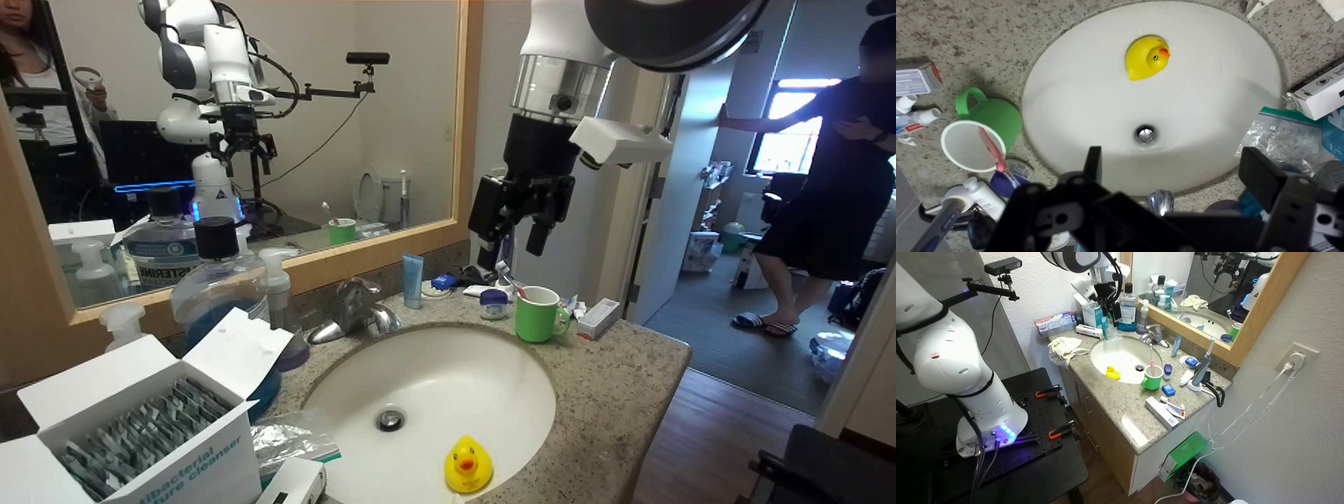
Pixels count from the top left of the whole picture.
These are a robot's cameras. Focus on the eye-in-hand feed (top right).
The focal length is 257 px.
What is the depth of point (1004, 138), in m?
0.325
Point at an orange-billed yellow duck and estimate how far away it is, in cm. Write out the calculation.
Position in the image: (1145, 59)
Endpoints: (1125, 62), (1169, 51)
Size in the image = √((1169 - 1125)² + (62 - 51)²) = 45 px
Actual size ≈ 6.6 cm
Depth = focal length · actual size / size in the image = 257 · 6.6 / 45 = 37.7 cm
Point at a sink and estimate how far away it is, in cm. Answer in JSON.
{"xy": [1085, 105], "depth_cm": 41.9}
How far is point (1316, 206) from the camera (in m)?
0.092
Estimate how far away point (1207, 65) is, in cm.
39.0
